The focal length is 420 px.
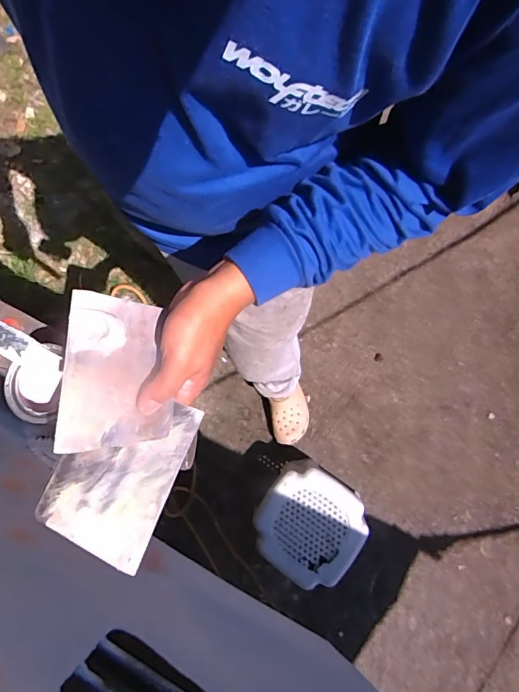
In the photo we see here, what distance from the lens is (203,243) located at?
21.82 inches

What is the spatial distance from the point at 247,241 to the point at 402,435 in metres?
1.110

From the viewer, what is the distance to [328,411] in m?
1.334

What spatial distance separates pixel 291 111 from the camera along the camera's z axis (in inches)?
10.37

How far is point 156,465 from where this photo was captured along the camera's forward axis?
0.364 metres

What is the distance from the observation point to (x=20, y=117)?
1533mm

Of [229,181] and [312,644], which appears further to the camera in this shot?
[312,644]

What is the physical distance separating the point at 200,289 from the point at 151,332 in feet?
0.212

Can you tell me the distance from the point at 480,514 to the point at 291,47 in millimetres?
1374

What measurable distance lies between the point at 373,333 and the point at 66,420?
3.842ft

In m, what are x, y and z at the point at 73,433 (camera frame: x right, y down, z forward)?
(-0.161, 0.075, 0.363)

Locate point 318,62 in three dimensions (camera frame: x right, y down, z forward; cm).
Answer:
(3.2, -15.4, 22.9)

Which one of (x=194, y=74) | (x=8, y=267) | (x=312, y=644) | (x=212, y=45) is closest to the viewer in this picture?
(x=212, y=45)

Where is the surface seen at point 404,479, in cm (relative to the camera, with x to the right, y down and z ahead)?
(44.4, 40.7, 128.4)

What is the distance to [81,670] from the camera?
35.6 cm

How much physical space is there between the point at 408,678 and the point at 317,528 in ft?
1.713

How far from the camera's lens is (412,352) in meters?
1.371

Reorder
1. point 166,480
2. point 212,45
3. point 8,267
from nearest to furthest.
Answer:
point 212,45, point 166,480, point 8,267

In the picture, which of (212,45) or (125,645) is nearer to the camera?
(212,45)

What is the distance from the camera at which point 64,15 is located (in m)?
0.251

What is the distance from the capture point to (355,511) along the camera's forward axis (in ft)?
3.643

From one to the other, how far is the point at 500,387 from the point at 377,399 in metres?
0.370

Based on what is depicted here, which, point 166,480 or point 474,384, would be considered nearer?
point 166,480
